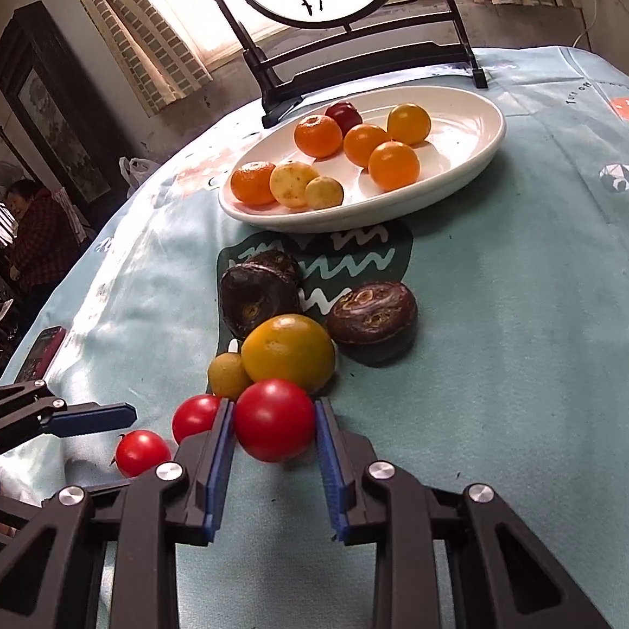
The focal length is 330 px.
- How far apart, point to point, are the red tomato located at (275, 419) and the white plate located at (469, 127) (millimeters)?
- 284 mm.
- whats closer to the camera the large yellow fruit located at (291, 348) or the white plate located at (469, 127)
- The large yellow fruit.
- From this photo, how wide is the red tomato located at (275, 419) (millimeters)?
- 28 mm.
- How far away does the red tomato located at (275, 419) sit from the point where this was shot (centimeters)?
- 10.7 cm.
